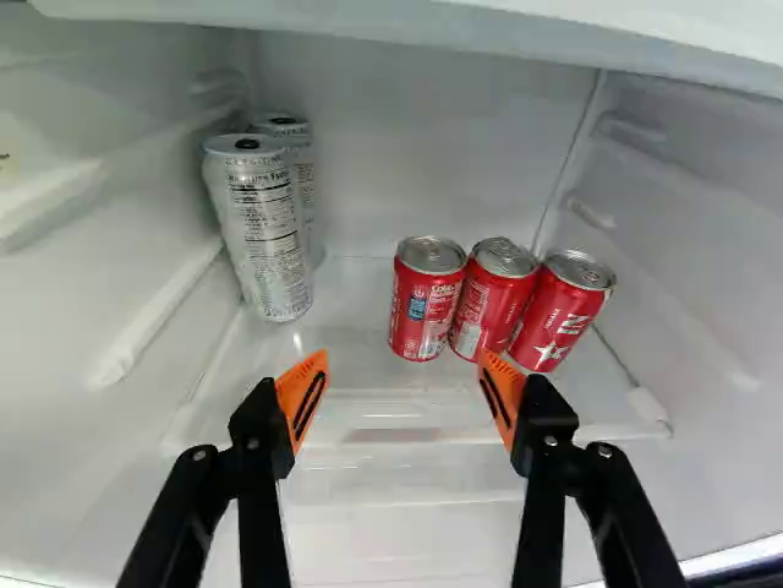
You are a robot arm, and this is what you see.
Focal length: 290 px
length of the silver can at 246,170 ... 16 centimetres
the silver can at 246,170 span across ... 6 centimetres
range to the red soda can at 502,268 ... 22 centimetres
